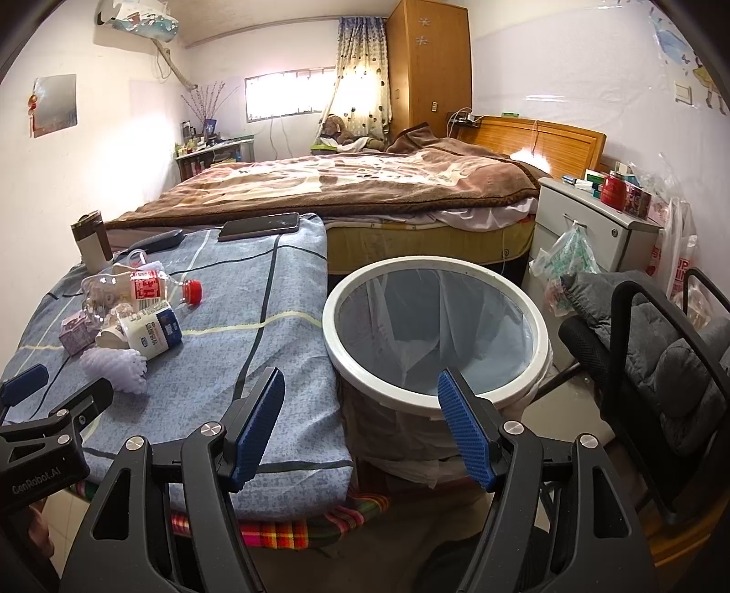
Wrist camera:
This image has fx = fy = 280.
measured depth of the lined bin at (543, 347) (mm): 224
farther one between pixel (468, 431) and pixel (324, 350): pixel (324, 350)
camera-to-pixel (430, 71) distance (mm): 1591
pixel (229, 456) distance from viewpoint (mm): 64
pixel (503, 257) z-depth (mm): 909
direct distance pixel (468, 431)–the lined bin at (543, 347) (mm): 204
